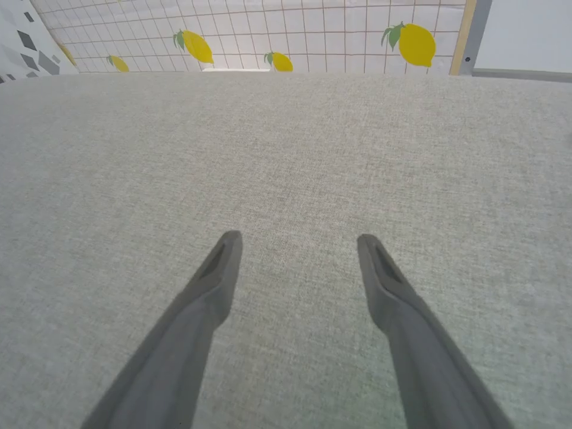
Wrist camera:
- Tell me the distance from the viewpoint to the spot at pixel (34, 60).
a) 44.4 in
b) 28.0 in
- a
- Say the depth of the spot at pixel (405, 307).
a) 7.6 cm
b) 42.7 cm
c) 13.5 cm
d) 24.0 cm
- a
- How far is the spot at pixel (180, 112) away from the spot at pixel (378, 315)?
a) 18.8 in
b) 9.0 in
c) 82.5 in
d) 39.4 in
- b
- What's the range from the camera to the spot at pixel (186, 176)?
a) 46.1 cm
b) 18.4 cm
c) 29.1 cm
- b
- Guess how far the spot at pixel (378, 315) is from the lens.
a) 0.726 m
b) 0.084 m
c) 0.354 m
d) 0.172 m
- b
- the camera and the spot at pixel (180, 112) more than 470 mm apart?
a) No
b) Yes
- a
